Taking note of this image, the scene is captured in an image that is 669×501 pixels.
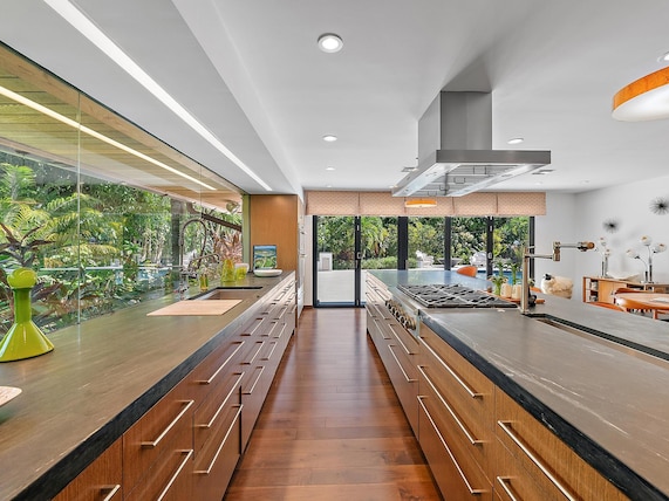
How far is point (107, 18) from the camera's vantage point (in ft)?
3.70

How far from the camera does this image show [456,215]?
6610 millimetres

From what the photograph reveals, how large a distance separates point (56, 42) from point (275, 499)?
7.38 ft

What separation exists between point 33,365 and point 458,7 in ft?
7.13

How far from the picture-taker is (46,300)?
1.46 meters

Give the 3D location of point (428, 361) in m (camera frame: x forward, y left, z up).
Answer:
(1.78, -0.52, -0.62)

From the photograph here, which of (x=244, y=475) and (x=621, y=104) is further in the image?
(x=244, y=475)

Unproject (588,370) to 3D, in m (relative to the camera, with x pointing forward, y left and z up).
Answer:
(0.98, -0.78, -0.37)

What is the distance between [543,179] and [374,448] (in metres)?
5.40

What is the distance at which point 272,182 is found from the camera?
408 cm

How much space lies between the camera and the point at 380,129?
3055mm

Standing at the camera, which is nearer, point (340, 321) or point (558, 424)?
point (558, 424)

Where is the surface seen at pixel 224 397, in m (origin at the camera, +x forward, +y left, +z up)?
(1.57, 0.54, -0.72)

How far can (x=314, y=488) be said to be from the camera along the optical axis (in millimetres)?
1702

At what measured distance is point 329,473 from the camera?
1.81m

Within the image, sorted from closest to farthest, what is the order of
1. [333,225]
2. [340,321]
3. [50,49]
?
[50,49] < [340,321] < [333,225]

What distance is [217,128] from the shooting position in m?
2.26

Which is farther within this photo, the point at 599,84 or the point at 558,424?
the point at 599,84

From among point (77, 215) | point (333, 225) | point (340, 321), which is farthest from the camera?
point (333, 225)

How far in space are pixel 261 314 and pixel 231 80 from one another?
1.58 metres

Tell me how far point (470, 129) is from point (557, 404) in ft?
6.54

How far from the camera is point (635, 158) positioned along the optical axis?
4135mm

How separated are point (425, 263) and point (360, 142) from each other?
156 inches
